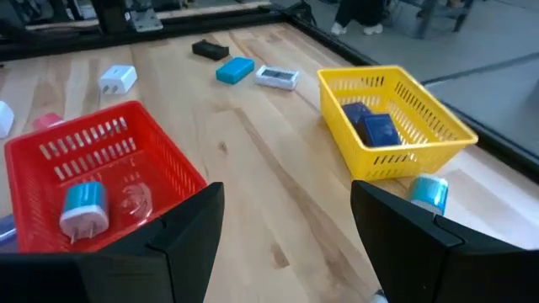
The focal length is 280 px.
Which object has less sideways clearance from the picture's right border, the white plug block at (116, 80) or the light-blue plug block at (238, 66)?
the light-blue plug block
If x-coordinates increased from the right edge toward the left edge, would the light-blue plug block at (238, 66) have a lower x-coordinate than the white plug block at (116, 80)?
yes
